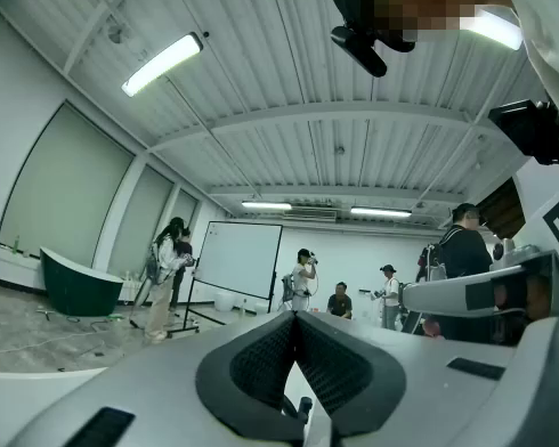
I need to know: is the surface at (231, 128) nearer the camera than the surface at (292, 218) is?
Yes

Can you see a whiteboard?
Yes

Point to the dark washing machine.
There isn't a dark washing machine in this view.

